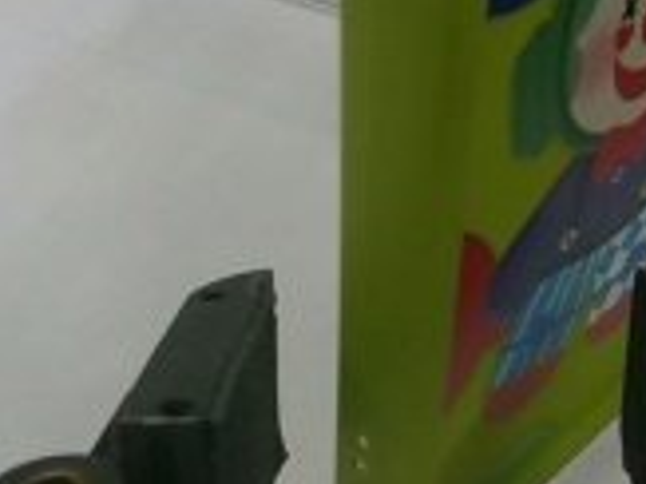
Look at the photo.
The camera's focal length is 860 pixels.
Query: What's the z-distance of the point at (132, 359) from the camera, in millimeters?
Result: 177
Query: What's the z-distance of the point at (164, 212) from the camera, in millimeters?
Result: 204
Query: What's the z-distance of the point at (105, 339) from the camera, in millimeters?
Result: 180
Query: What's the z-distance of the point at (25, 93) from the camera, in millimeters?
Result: 230
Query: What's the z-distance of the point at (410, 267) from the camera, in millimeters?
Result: 73
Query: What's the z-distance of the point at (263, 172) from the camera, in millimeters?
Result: 214
